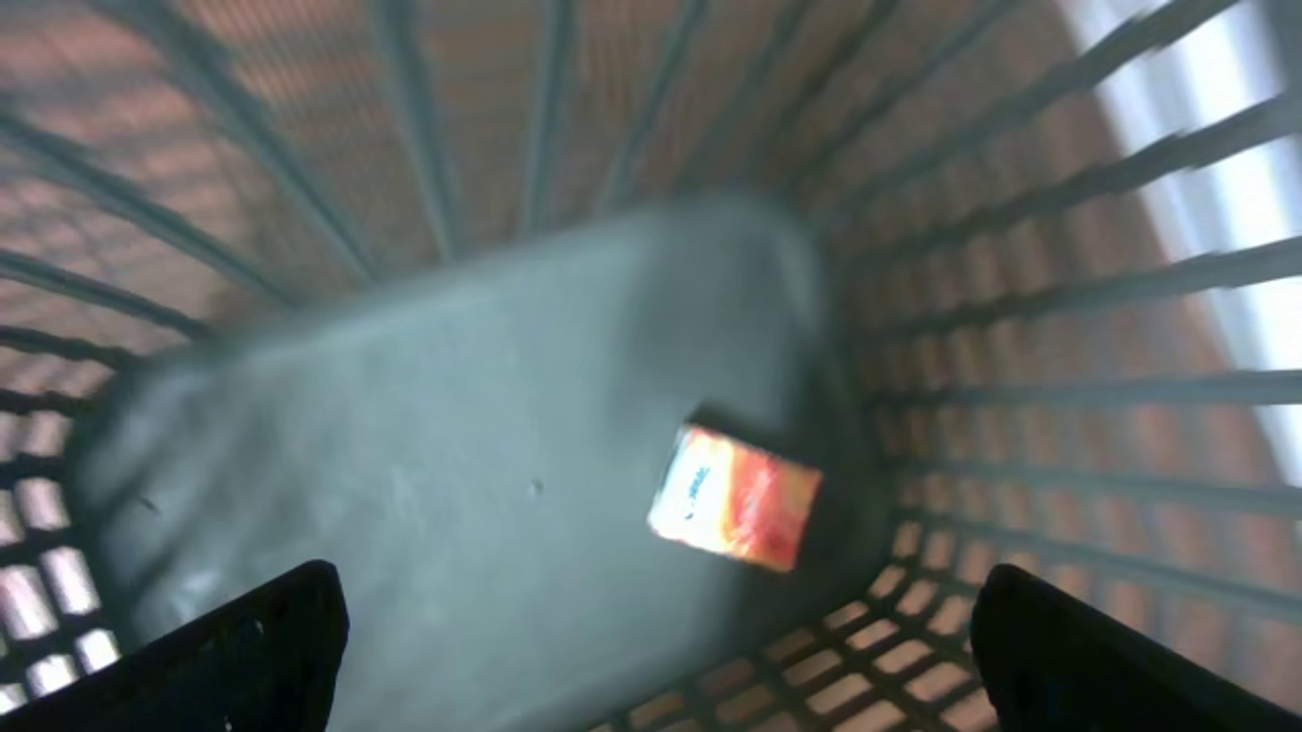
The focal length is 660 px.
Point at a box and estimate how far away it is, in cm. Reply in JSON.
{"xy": [735, 499], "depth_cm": 32.0}
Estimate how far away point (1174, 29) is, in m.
0.160
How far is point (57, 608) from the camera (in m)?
0.250
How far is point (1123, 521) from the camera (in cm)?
22.7
